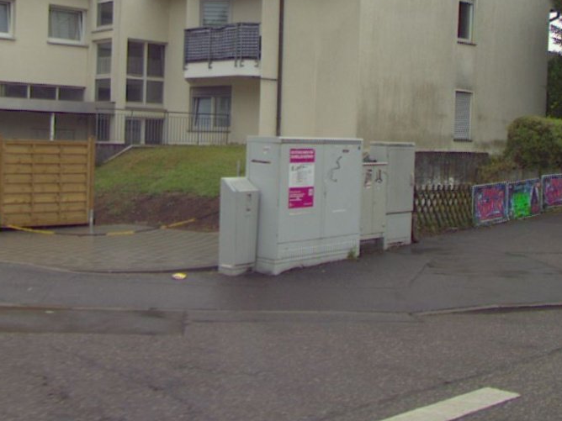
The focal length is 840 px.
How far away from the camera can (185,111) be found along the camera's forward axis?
1026 inches

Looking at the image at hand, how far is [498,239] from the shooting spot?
13.1 m

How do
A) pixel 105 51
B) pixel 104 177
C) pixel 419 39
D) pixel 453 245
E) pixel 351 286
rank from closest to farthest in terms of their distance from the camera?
pixel 351 286, pixel 453 245, pixel 104 177, pixel 419 39, pixel 105 51

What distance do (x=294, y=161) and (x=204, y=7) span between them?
1539 cm

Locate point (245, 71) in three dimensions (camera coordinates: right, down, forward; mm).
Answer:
(-977, -3579, 22284)

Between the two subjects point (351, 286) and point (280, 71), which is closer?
point (351, 286)

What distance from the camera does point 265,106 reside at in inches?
879

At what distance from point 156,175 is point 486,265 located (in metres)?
9.48

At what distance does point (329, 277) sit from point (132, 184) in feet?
29.8

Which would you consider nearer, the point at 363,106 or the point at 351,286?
the point at 351,286

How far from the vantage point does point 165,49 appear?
26566mm

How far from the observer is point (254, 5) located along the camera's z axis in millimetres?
23743

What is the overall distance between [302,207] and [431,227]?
13.9 ft

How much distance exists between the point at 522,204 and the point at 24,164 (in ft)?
30.7

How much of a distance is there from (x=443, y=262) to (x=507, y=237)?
2.96 meters

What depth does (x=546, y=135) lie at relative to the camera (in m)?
19.2

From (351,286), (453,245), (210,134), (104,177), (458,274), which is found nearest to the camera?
(351,286)

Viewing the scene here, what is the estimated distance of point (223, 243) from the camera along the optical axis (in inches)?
387

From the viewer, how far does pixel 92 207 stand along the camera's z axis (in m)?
14.9

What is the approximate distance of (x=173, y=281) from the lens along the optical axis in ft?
30.7

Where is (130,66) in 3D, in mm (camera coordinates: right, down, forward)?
(-4727, -4338, 25675)

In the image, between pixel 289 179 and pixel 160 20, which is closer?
pixel 289 179

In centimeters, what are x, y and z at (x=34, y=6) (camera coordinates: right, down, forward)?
(-760, -606, 2475)
